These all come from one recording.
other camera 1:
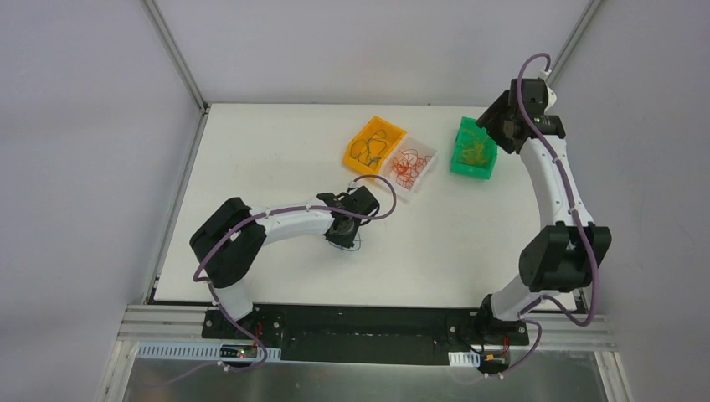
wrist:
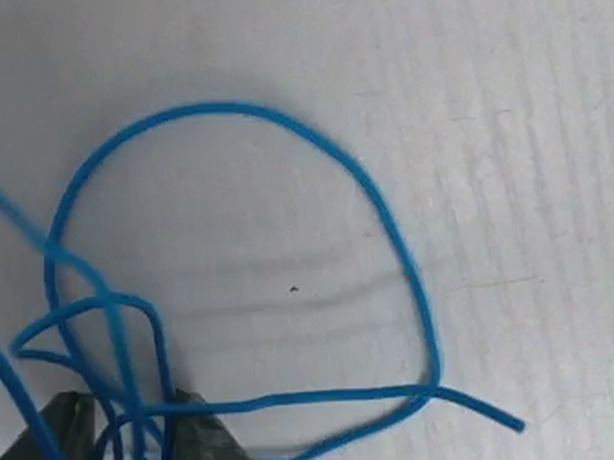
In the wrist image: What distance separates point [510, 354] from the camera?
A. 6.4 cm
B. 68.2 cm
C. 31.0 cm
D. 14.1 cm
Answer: D. 14.1 cm
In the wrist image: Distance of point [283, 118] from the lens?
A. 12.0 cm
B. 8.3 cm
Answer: A. 12.0 cm
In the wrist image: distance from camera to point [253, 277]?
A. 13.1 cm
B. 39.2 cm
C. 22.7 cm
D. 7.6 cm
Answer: A. 13.1 cm
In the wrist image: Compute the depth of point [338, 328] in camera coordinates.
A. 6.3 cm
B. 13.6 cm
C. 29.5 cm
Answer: B. 13.6 cm
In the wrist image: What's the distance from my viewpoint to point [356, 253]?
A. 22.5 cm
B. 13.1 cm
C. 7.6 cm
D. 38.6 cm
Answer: B. 13.1 cm
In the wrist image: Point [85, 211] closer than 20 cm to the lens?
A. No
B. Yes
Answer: B. Yes
